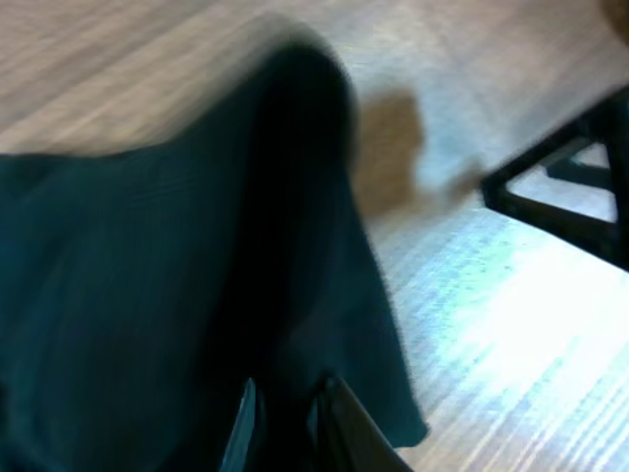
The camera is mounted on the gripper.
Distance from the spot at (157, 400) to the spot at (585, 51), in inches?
13.2 inches
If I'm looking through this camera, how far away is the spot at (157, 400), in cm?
17.8 centimetres
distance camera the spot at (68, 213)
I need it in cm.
17.0 centimetres
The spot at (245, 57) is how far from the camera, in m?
0.209 metres
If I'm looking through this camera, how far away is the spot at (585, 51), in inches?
11.5 inches
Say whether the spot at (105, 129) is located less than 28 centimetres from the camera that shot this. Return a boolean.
true
